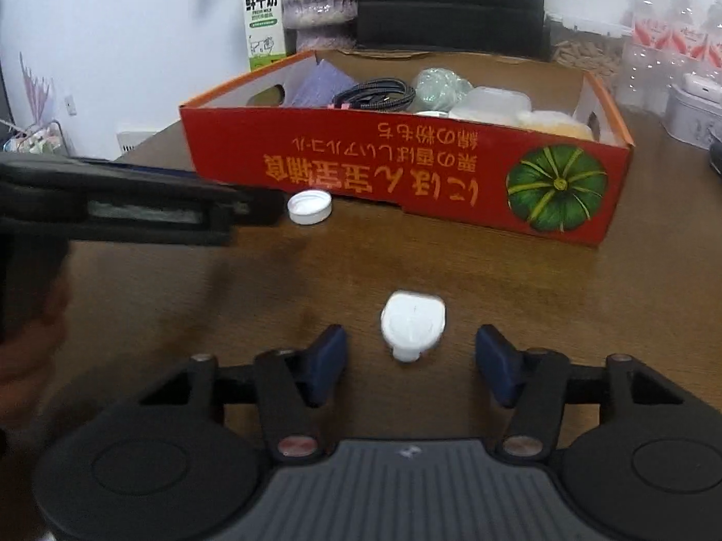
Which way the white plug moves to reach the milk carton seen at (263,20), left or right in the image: left.
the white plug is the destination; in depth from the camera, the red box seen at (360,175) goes closer
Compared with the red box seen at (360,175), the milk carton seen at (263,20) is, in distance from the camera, farther.
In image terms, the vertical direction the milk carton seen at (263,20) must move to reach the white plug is down.
